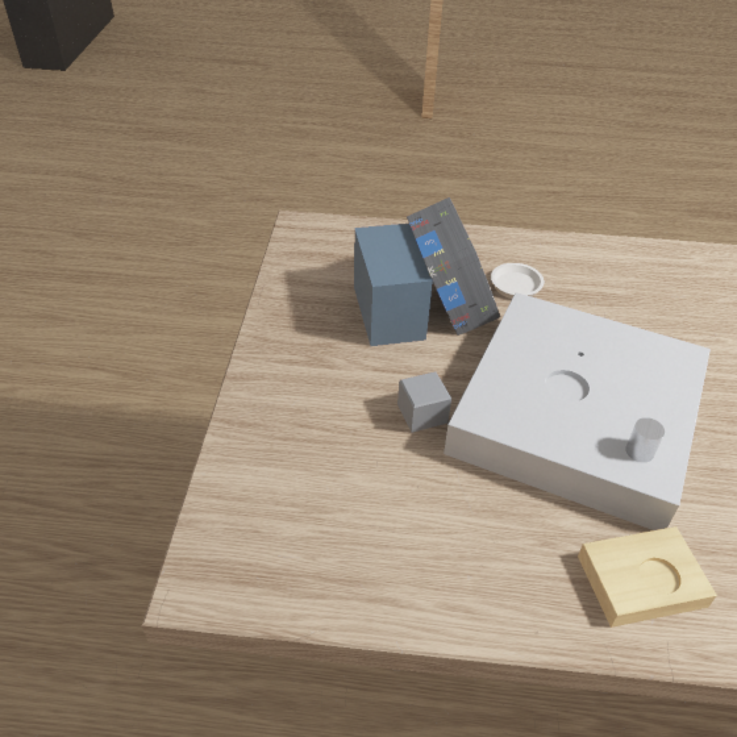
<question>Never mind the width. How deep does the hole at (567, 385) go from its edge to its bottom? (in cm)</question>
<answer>0.6</answer>
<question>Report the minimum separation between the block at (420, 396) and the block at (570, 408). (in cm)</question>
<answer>0.8</answer>
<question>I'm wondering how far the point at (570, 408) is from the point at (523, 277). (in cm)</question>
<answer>22.5</answer>
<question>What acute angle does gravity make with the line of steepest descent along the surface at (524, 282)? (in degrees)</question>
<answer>88</answer>
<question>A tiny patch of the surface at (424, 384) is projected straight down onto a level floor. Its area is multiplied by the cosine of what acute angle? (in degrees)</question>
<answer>0</answer>
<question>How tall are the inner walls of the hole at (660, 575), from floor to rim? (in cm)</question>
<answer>0.4</answer>
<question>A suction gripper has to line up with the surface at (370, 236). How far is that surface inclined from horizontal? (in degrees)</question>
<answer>0</answer>
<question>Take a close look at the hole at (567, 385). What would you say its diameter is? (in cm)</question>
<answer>3.8</answer>
